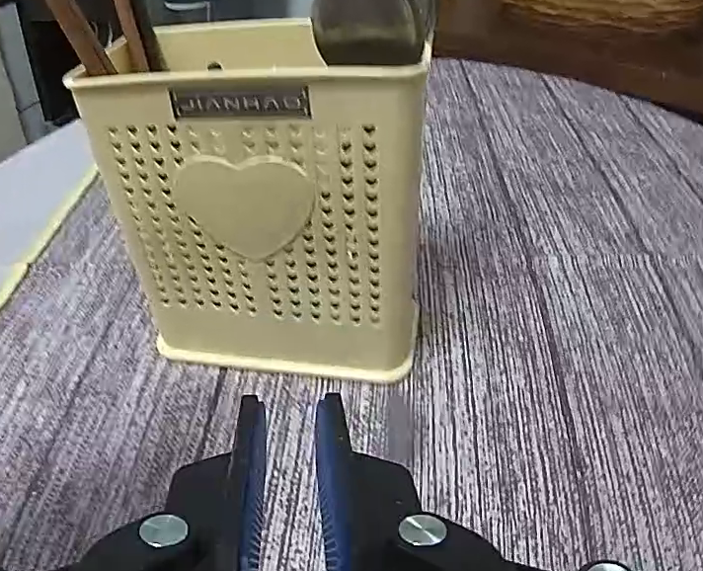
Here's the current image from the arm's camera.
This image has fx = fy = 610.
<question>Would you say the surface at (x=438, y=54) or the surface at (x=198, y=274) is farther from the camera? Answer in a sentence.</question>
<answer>The surface at (x=438, y=54) is more distant.</answer>
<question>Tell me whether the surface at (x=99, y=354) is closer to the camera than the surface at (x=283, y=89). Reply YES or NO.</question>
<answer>NO</answer>
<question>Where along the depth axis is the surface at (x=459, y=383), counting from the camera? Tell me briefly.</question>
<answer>Looks like 29.0cm.</answer>
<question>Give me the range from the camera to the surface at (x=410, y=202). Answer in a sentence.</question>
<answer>I'd estimate 23.2cm.</answer>
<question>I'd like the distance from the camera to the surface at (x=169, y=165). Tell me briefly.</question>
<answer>Depth: 23.0cm.</answer>
